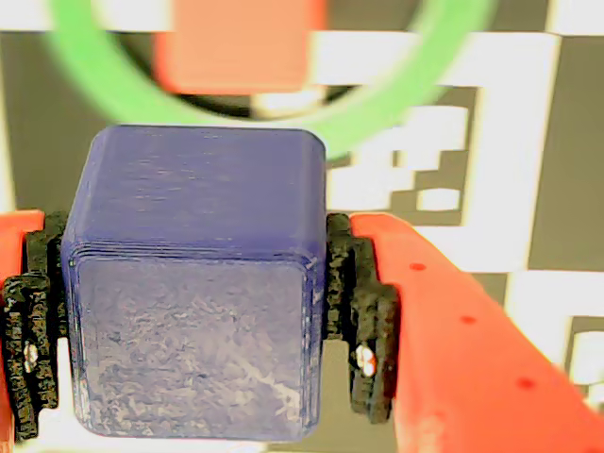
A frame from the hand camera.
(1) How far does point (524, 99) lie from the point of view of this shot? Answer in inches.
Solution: 10.1 inches.
